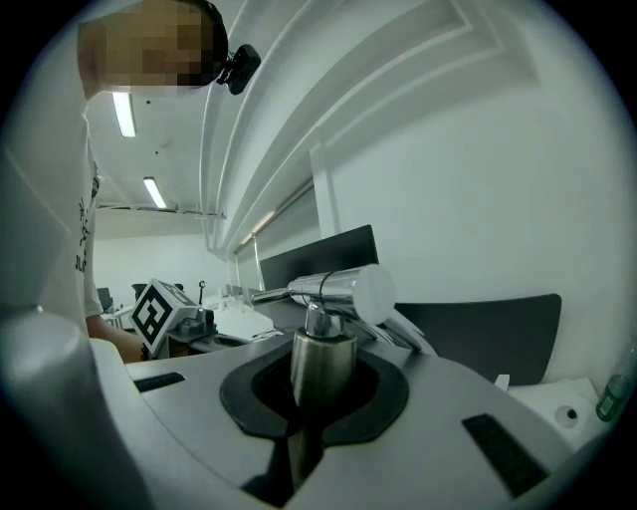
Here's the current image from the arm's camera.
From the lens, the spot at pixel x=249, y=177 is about 127.7 centimetres away.
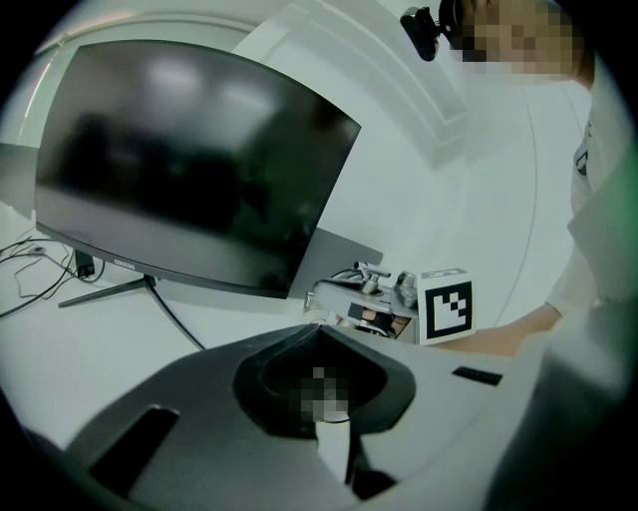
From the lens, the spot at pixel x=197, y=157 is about 14.7 centimetres away.
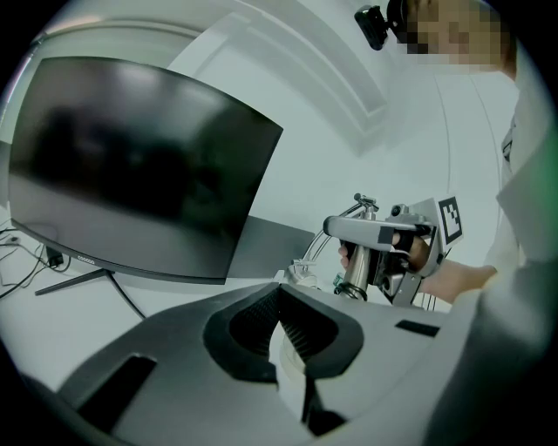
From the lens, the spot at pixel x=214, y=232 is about 23.3 centimetres away.
